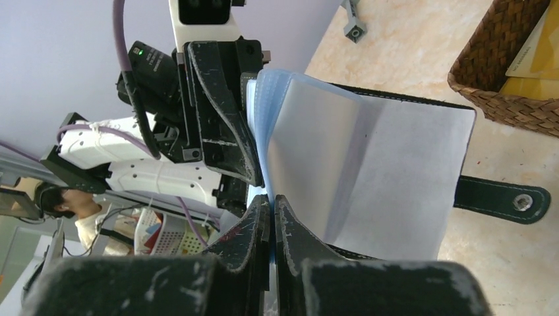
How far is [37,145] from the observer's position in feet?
2.295

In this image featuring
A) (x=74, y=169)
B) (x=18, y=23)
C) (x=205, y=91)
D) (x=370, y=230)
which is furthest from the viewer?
(x=18, y=23)

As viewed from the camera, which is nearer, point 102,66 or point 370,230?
point 370,230

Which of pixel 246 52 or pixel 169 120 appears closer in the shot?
pixel 246 52

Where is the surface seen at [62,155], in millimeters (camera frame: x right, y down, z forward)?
(-325, -7, 422)

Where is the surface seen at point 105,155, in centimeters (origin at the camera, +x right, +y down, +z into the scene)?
(-25.9, -0.7, 42.2)

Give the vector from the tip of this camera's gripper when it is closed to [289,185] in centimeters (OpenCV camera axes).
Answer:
(0.9, -0.6, 0.8)

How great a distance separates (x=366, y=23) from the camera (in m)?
0.578

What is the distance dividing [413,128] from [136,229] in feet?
2.838

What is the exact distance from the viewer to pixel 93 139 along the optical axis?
408mm

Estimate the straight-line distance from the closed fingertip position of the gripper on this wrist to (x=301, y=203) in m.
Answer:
0.021

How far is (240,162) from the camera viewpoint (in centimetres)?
19.6

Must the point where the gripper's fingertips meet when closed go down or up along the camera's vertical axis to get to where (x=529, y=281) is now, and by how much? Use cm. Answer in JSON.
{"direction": "down", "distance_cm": 7.9}

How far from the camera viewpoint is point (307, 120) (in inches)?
6.01

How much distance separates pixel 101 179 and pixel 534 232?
578mm

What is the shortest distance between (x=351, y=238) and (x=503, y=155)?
0.699ft

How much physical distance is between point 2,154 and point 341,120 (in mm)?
879

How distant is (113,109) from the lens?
710 millimetres

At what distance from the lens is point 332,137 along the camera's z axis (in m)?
0.160

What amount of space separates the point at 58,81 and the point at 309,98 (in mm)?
746

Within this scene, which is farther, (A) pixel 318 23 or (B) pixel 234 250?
(A) pixel 318 23

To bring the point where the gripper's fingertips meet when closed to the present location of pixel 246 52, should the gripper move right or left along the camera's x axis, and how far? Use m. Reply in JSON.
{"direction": "left", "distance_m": 0.022}

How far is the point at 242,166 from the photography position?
0.634 feet

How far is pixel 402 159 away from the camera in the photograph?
0.165 meters

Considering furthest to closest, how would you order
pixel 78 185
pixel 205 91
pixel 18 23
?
pixel 18 23
pixel 78 185
pixel 205 91

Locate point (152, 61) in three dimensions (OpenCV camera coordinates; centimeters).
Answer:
(-12.5, -9.7, 28.0)

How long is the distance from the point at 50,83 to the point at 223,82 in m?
0.668
